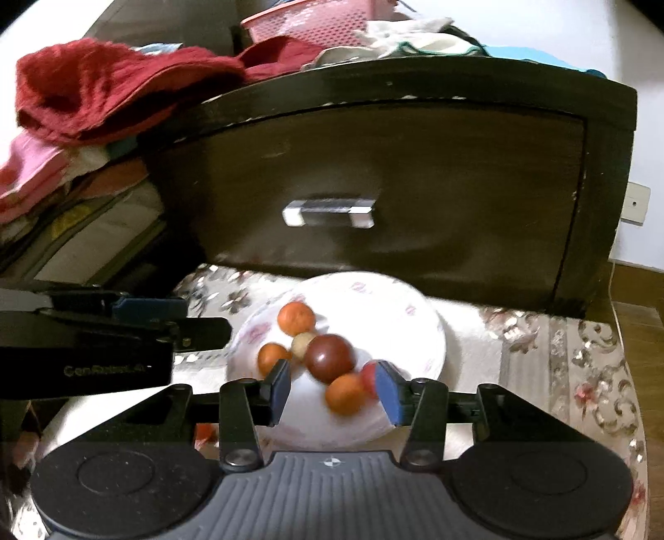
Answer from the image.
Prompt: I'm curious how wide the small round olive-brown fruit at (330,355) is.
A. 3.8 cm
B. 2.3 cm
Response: A

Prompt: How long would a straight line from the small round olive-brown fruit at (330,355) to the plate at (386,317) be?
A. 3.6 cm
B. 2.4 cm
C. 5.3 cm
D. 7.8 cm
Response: D

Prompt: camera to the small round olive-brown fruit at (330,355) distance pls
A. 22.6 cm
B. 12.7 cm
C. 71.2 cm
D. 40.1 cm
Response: A

